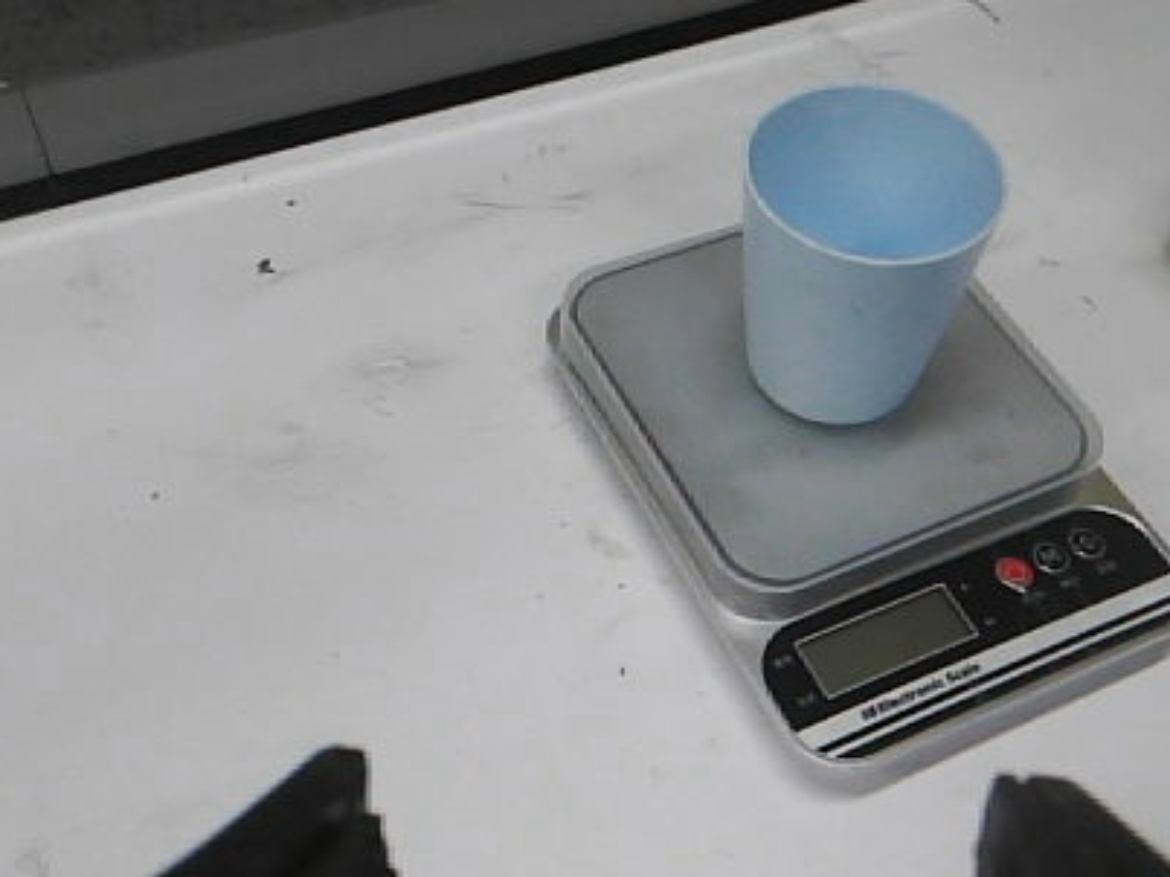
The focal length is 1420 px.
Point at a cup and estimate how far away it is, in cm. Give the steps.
Pixel: (875, 190)
Edge pixels: (873, 88), (873, 419)
Apparent size = 419 - 88 = 331 px
Actual size ≈ 9.9 cm
Depth = focal length · actual size / apparent size = 1420 · 9.9 / 331 = 42.5 cm
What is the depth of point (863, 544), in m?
0.431
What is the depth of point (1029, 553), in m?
0.452
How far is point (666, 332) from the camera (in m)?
0.474
